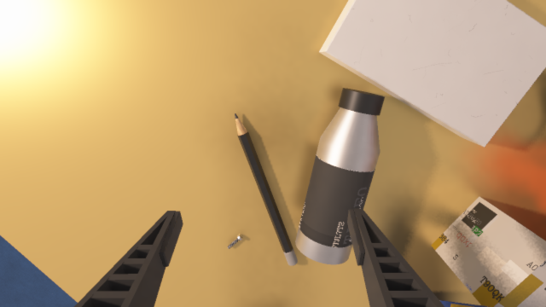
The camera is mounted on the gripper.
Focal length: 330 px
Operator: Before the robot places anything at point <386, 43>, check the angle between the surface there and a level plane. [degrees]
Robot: 0
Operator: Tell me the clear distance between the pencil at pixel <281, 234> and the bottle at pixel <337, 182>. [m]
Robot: 0.010
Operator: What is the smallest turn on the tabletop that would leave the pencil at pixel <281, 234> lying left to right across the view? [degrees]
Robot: 70
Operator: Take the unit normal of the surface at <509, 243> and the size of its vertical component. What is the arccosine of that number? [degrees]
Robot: 90
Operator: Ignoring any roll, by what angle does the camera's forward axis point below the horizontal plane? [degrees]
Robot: 74
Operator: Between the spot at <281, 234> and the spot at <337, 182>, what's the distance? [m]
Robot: 0.080
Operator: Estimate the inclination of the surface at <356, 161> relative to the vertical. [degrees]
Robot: 87
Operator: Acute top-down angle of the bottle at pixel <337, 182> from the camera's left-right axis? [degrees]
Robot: 79
